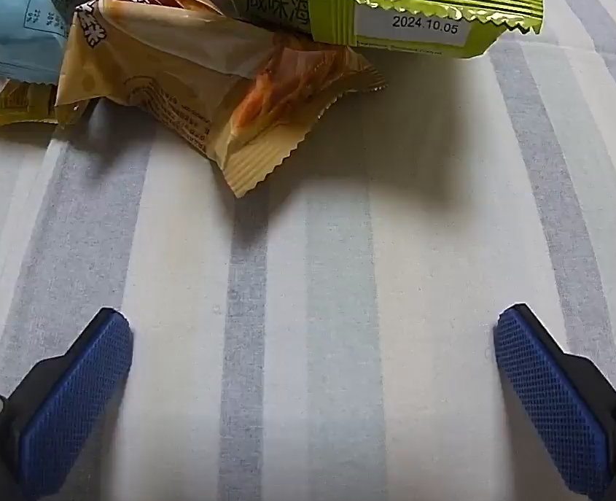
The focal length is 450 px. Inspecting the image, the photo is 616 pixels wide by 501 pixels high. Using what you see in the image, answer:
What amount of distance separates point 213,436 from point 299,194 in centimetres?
7.1

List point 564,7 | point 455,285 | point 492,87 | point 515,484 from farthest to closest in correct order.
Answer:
point 564,7
point 492,87
point 455,285
point 515,484

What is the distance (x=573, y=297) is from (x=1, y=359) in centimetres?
16.6

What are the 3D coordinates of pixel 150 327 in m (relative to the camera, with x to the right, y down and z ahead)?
(-0.041, 0.021, 0.112)

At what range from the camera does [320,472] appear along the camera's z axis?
0.318 feet

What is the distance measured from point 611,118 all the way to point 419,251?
0.109 m

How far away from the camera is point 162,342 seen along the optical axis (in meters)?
0.110

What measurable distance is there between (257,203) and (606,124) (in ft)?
0.456

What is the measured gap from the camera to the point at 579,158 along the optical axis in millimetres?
137

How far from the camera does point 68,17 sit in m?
0.109

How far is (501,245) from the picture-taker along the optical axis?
12.3cm

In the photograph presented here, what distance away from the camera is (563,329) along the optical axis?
111 mm

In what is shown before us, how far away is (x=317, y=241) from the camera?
0.124 metres

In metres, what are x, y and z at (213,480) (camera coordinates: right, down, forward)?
(-0.022, 0.055, 0.095)

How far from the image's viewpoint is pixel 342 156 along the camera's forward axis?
0.447 feet

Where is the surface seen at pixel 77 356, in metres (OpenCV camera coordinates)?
(-0.051, 0.025, 0.089)

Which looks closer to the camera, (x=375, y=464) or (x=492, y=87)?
(x=375, y=464)

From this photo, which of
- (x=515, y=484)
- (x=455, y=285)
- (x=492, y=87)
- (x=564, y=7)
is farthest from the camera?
(x=564, y=7)

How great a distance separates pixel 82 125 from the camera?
0.142 meters

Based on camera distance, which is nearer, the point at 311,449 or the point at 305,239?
the point at 311,449

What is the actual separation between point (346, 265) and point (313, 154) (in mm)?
38

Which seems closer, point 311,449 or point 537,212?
point 311,449

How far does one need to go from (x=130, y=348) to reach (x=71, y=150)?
75 millimetres
